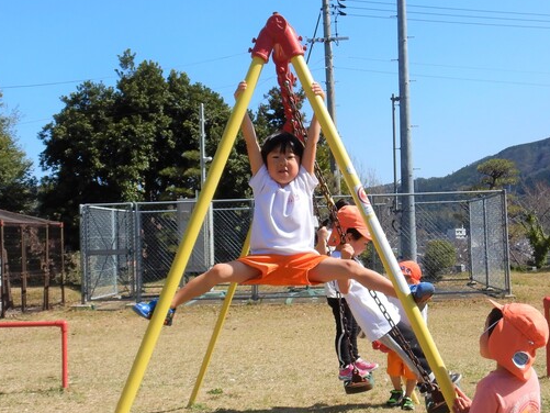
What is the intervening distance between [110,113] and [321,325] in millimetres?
19960

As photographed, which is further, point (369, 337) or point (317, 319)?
point (317, 319)

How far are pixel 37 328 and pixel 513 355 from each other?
43.9ft

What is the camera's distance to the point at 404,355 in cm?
527

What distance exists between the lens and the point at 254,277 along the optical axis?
13.3ft

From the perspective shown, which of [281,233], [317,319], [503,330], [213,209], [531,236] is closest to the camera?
[503,330]

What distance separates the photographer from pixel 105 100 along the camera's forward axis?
100ft

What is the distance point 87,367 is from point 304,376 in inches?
123

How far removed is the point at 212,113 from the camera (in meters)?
32.0

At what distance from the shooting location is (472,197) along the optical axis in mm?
20877

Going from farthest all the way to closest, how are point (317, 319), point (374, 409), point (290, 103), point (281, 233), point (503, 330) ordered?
point (317, 319)
point (374, 409)
point (290, 103)
point (281, 233)
point (503, 330)

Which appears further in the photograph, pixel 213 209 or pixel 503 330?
pixel 213 209

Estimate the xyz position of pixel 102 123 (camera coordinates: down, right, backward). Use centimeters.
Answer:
(-349, -731, -3000)

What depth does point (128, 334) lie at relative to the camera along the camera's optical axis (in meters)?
13.2

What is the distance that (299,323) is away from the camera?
13650mm

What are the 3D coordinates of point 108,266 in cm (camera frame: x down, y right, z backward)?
(158, -437, -1839)

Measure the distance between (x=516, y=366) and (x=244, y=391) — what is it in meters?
5.09

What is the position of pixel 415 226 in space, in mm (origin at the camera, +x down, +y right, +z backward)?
(529, 3594, -18046)

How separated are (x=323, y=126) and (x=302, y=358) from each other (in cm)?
615

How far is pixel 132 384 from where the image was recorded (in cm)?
351

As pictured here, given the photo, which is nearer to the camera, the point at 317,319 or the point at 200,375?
the point at 200,375

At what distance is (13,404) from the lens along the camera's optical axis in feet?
24.2

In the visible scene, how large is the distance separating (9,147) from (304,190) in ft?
99.5
